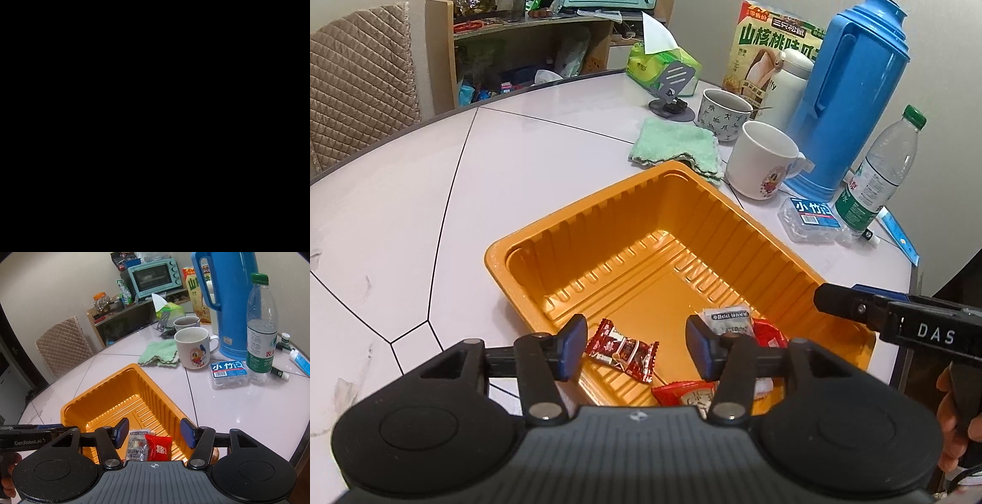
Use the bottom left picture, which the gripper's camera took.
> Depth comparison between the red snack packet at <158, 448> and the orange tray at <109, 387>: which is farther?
the orange tray
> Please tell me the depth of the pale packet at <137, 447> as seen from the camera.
227 mm
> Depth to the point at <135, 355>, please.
497 mm
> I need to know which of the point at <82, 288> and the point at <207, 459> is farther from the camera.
the point at <82, 288>
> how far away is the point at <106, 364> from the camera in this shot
514 mm
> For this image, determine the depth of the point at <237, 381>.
272 mm
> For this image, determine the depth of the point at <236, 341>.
304 mm
